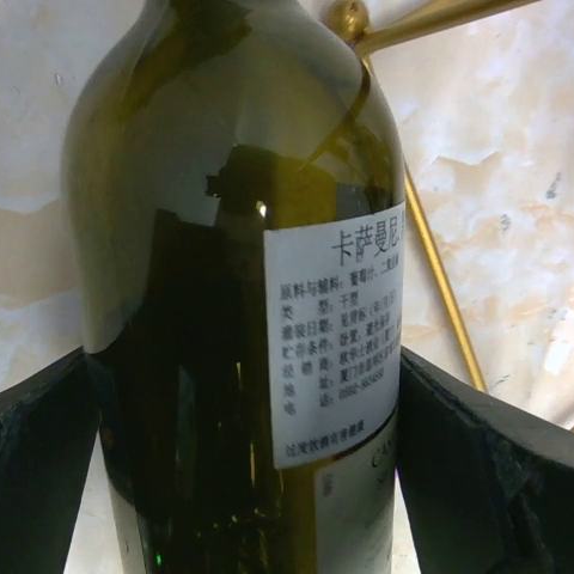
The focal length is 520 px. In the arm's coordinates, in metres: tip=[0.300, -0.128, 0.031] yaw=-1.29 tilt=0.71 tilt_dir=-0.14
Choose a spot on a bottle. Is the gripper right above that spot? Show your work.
Bottle: pixel (236, 164)
Where the gripper would land: (239, 354)
Gap right in the image ≈ -0.019 m
Gap up in the image ≈ 0.053 m
Image right, in the arm's axes = (cos(yaw), sin(yaw)) = (cos(-1.29), sin(-1.29)) = (0.277, -0.961)
Image up, in the arm's axes = (-sin(yaw), cos(yaw)) = (0.961, 0.277)
Move = gap right · image right + gap up · image up = -0.019 · (0.277, -0.961) + 0.053 · (0.961, 0.277) = (0.046, 0.033) m
Goal = tip + move = (0.300, -0.128) + (0.046, 0.033) = (0.346, -0.095) m
Distance to move = √(0.046² + 0.033²) = 0.057 m
Lined up (within 0.02 m)? 0.057 ≥ 0.02, so no
